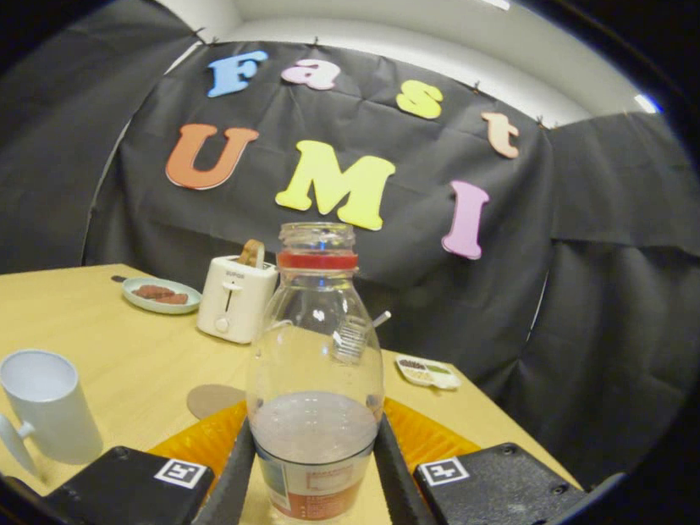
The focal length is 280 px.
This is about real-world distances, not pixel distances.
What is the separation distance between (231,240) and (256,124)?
51.5 cm

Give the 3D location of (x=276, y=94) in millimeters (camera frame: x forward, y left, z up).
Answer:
(890, 258, 787)

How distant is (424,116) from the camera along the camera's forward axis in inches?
36.87

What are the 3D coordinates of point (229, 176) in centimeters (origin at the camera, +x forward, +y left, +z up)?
(83.7, 39.2, 34.5)

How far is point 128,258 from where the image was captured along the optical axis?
2.572 feet

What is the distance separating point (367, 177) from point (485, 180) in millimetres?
450

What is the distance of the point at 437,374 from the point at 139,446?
59.7cm

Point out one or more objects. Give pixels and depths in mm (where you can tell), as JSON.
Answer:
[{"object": "cup", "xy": [46, 406]}, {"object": "bottle", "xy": [315, 373], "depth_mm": 93}]

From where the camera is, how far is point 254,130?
865 mm

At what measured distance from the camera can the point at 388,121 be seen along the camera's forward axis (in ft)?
2.996

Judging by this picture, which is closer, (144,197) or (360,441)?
(360,441)

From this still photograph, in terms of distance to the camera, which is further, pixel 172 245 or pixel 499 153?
pixel 499 153

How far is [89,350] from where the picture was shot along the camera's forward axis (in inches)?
9.53

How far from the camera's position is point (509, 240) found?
0.904 m

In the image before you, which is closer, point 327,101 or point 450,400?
point 450,400

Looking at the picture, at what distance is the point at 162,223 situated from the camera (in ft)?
2.615

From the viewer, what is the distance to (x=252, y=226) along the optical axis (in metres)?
0.819

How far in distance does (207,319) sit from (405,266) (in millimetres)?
593
